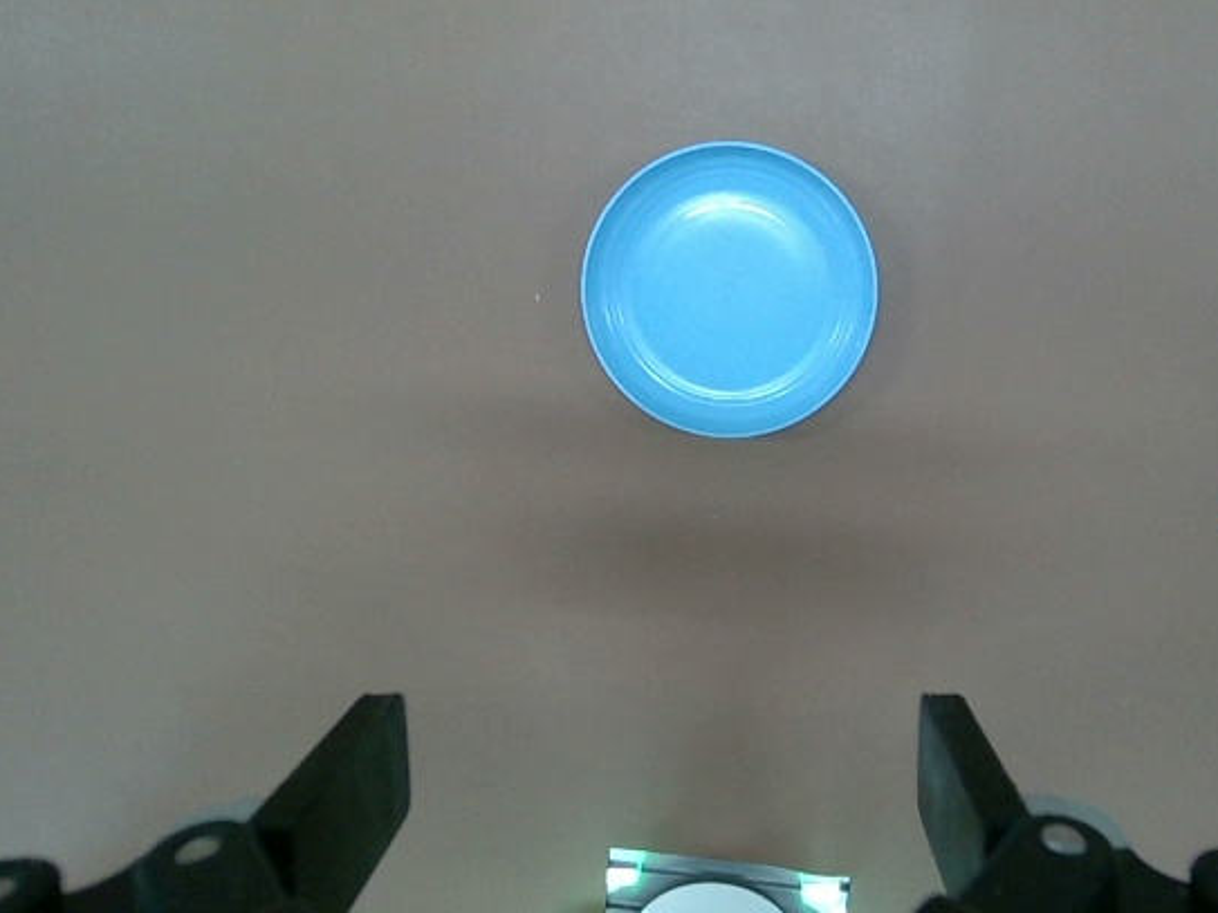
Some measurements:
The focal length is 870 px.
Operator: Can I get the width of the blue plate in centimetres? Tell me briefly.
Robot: Best guess: 19.5 centimetres.
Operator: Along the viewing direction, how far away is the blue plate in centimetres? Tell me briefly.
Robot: Estimated at 59.3 centimetres.
